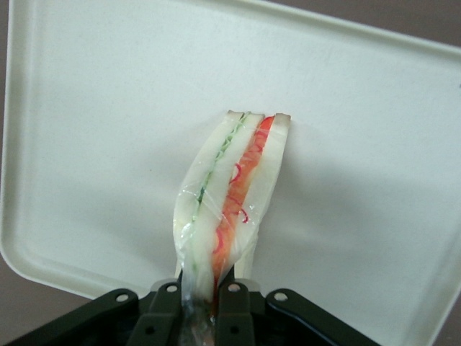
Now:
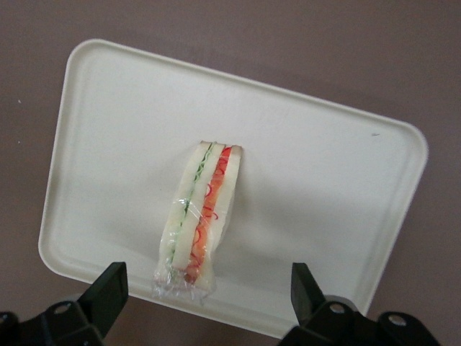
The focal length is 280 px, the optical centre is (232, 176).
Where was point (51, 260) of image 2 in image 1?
[19, 260]
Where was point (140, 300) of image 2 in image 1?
hidden
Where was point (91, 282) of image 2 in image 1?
[68, 287]
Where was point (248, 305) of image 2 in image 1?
hidden
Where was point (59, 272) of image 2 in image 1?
[27, 275]
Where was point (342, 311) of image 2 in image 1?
on the gripper
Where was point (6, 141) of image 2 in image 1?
out of view
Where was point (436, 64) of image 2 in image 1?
out of view
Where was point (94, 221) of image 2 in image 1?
[68, 212]
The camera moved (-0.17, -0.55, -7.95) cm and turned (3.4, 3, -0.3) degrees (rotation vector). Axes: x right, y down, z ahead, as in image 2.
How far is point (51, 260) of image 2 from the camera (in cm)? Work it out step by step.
Same point in image 1: (19, 260)
Lens distortion: small
Without the rotation = (19, 260) rotated by (-3.4, -3, 0.3) degrees = (-10, 281)
Parallax in x = -10 - 51 = -61 px
Pixels from centre = -10 - 232 = -242 px
Depth = (focal length * move right - pixels from centre * move ahead) / parallax = (280 * (-0.17) - (-242) * (-7.95)) / (-61) = (-47.6 - 1923.9) / (-61) = -1971.5 / (-61) = 32.3 cm
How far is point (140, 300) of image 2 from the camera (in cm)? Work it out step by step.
Same point in image 1: hidden, so can't triangulate
Estimated depth: about 33.0 cm
